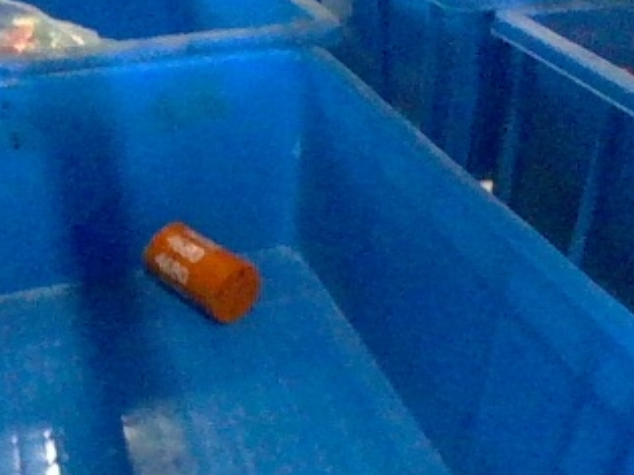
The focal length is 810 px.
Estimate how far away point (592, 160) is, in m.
0.532
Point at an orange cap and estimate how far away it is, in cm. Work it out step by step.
Pixel: (210, 275)
Opposite edges: (153, 237), (254, 305)
Apparent size = sqrt((254 - 153)^2 + (305 - 237)^2) = 122 px
Actual size: about 8.7 cm
Distance from the camera = focal length * actual size / apparent size = 810 * 8.7 / 122 = 57.8 cm
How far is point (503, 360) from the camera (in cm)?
36.8
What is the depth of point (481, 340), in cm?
38.5
